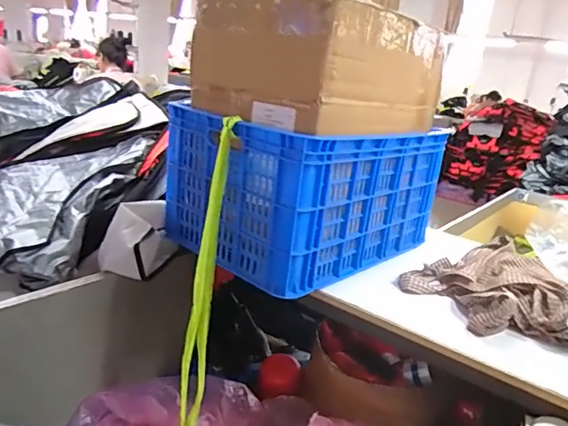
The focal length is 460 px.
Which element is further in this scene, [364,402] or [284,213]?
[364,402]

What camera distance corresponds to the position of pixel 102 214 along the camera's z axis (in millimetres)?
1121

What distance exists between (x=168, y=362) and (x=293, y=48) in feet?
2.466

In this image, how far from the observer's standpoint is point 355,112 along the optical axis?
88.9cm

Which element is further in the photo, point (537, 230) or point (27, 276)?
point (27, 276)

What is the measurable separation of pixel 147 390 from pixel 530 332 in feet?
2.574

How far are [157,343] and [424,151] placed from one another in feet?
2.433

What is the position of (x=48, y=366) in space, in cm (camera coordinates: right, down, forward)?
(-40.8, 26.7, 82.4)

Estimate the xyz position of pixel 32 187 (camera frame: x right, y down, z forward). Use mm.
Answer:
(-563, -57, 1065)

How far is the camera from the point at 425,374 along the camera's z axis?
3.248 feet

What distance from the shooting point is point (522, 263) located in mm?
939

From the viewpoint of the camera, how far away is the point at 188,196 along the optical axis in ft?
3.323

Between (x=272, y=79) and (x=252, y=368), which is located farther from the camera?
(x=252, y=368)

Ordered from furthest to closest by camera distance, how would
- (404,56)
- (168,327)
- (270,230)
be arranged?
(168,327), (404,56), (270,230)

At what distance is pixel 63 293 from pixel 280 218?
16.72 inches

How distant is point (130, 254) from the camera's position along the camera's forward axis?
0.923 m

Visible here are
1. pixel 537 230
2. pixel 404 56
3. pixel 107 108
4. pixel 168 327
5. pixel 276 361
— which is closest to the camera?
pixel 537 230

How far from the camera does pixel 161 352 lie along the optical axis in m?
1.034

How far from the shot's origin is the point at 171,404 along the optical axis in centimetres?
101.5

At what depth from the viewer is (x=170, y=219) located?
3.397ft

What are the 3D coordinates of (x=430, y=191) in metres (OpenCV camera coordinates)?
(0.371, -0.055, 1.151)

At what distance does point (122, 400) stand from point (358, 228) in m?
0.618

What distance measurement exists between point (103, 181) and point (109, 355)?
0.386m
